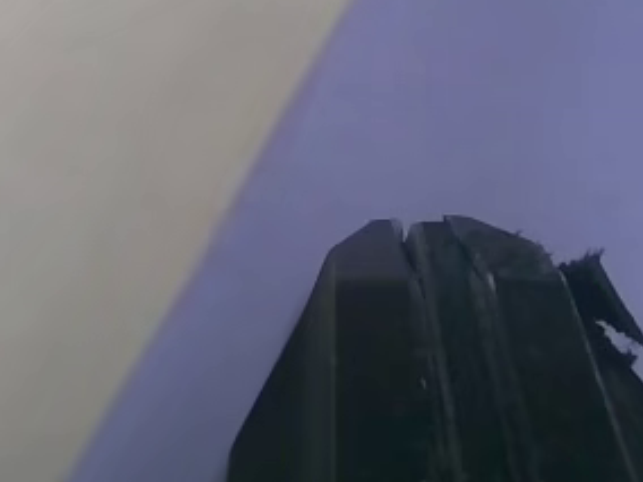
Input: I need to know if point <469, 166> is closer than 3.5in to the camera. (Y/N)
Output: N
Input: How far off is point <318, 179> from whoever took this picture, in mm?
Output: That's 114mm.
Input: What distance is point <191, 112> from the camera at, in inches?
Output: Approximately 4.8in.
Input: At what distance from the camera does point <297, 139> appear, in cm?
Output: Roughly 11.7cm.
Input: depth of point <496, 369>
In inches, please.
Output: 2.5in from the camera.
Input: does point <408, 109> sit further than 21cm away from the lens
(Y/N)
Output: N
